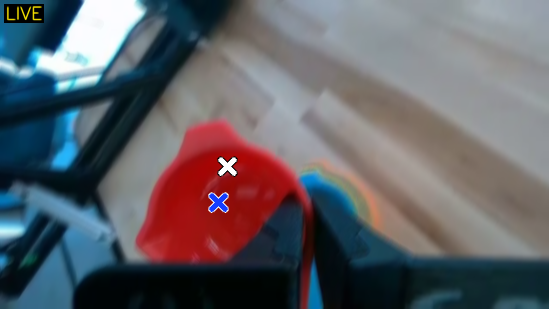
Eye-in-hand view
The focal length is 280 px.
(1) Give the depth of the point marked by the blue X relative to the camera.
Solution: About 12.5 centimetres from the camera.
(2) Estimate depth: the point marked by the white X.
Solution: 12.0 centimetres from the camera.
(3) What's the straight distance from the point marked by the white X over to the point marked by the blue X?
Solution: It's about 1.8 centimetres.
